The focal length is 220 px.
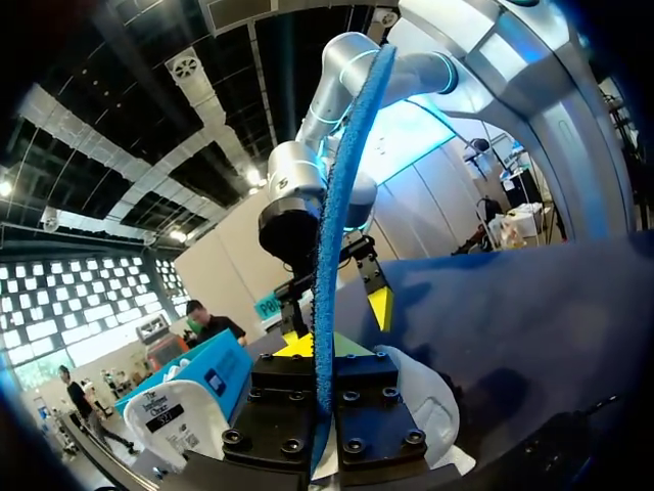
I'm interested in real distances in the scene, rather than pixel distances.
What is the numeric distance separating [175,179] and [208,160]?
1.193 m

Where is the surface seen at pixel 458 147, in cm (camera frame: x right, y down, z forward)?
(184.9, -142.7, 233.9)

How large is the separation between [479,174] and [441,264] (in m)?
2.607

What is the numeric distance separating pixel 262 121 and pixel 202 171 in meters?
2.448

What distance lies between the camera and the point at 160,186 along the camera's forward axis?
189.00 inches

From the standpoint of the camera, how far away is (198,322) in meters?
1.657

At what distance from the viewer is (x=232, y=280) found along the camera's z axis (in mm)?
2311

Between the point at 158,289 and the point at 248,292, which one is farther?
the point at 158,289

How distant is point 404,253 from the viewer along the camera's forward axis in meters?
2.264

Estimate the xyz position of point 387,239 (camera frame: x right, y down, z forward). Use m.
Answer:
(0.674, -0.116, 2.262)

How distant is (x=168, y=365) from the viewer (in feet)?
1.708

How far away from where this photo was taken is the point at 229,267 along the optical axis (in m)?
2.309

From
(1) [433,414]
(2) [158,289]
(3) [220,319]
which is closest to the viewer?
(1) [433,414]

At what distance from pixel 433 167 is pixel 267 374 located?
9.118ft

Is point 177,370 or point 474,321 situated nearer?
point 474,321

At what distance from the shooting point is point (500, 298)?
0.748 ft

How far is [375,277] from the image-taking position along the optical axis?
204 millimetres

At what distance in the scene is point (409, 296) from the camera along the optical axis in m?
0.460

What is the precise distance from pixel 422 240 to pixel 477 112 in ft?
6.735

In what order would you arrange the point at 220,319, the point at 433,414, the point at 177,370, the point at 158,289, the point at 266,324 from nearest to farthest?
1. the point at 433,414
2. the point at 177,370
3. the point at 266,324
4. the point at 220,319
5. the point at 158,289

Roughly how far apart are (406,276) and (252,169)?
644.7 cm

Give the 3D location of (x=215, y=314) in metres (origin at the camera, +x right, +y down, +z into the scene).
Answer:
(-1.334, 0.774, 2.300)

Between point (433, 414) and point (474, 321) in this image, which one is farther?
point (474, 321)
